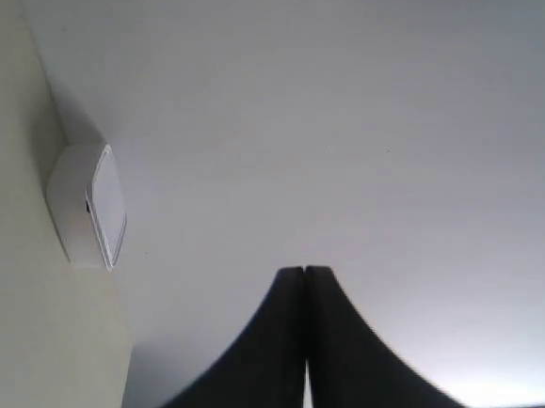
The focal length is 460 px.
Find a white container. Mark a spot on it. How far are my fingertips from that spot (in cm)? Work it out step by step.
Where the fingertips would meet: at (305, 300), depth ≈ 12.0 cm
White container: at (85, 197), depth ≈ 64.4 cm
Ahead = object depth - fingertip depth = 64.4 - 12.0 = 52.4 cm
Right of the fingertips ≈ -29.8 cm
Down from the fingertips ≈ -0.4 cm
Straight-line distance = √(ahead² + right² + down²) = √(52.4² + (-29.8)² + (-0.4)²) = 60.3 cm
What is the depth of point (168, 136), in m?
0.742
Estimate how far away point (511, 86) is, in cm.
72.7
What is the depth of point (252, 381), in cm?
6.8
